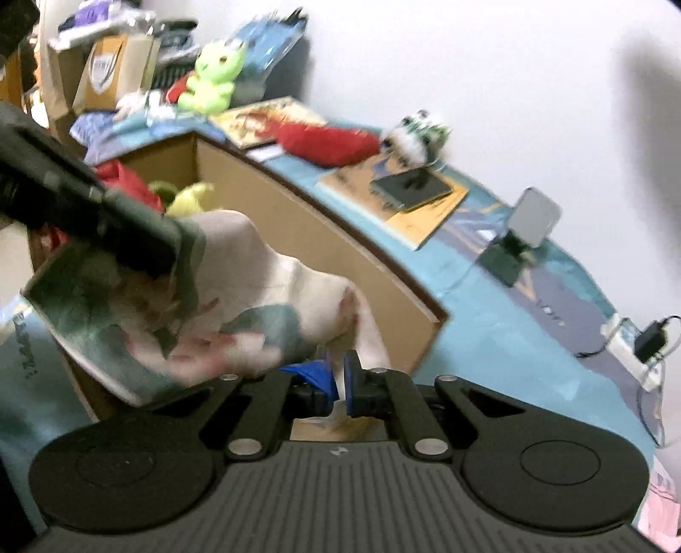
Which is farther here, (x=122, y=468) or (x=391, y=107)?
(x=391, y=107)

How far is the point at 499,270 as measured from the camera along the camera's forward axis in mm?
425

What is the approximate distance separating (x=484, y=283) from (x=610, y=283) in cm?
29.4

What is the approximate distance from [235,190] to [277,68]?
23.78 inches

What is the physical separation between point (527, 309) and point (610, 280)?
230 mm

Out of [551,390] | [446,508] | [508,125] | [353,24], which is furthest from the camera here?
[353,24]

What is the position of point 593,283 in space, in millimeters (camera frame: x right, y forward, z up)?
(462, 443, -10)

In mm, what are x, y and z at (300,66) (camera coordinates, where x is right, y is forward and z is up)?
(-99, 641, 515)

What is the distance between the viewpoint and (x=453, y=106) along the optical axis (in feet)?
1.601

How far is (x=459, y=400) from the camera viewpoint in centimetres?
7.8

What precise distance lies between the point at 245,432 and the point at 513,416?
2.57 inches

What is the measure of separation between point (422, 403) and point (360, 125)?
0.654 meters

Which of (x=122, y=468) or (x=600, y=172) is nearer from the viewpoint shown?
(x=122, y=468)

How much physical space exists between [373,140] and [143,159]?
398 mm

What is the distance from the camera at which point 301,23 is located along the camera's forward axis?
1.777ft

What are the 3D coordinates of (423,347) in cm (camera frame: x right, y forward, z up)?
(5.2, 19.1, -4.3)

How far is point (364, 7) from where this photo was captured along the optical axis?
18.40 inches

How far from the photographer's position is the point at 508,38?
13.83 inches

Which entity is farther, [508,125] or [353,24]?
[353,24]

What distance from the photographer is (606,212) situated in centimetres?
38.2

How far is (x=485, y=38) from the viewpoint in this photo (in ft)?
1.231

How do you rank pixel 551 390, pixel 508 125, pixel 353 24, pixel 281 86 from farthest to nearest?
pixel 281 86
pixel 353 24
pixel 508 125
pixel 551 390

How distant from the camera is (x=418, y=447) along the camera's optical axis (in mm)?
59
